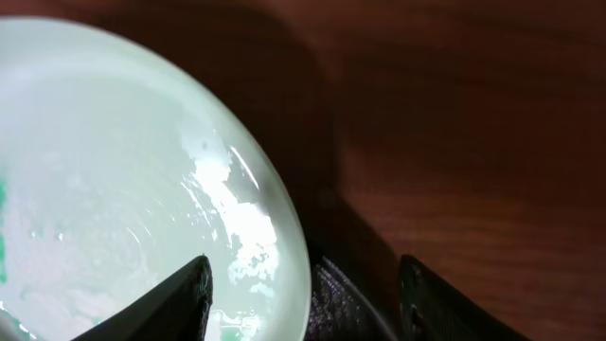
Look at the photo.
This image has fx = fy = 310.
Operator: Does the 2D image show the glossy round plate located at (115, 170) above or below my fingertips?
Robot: The glossy round plate located at (115, 170) appears above the fingertips in the 2D image.
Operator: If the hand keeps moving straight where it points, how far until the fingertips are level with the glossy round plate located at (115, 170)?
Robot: About 0.064 meters, forward only.
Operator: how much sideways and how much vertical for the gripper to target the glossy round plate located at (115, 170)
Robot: It needs 0.091 meters left and 0.008 meters up.
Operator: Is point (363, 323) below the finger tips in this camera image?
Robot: Yes.
